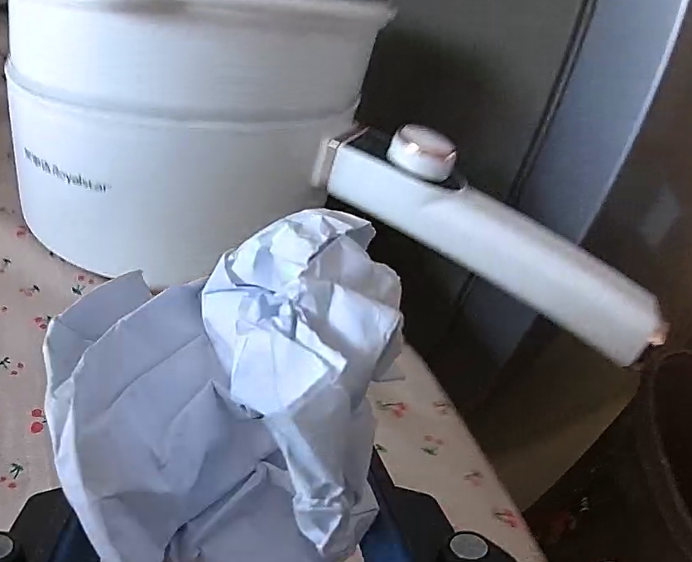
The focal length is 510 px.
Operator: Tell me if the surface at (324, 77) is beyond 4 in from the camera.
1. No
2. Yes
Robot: 2. Yes
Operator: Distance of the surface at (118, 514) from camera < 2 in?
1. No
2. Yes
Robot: 1. No
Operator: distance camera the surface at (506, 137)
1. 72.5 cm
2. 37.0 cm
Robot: 2. 37.0 cm
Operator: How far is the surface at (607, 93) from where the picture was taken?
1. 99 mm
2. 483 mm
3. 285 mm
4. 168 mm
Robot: 3. 285 mm
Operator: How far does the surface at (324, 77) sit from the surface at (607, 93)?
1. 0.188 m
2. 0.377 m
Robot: 1. 0.188 m
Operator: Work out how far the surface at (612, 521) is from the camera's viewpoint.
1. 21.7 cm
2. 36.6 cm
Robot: 2. 36.6 cm
